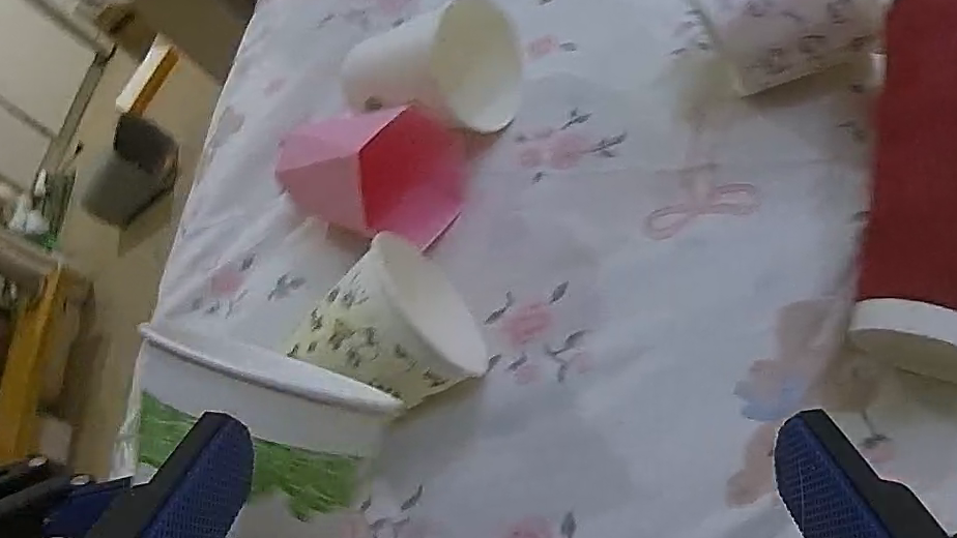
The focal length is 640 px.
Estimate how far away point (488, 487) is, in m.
0.240
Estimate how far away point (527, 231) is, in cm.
29.7
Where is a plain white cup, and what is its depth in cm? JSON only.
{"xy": [455, 59], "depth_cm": 30.1}
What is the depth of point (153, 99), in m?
1.803
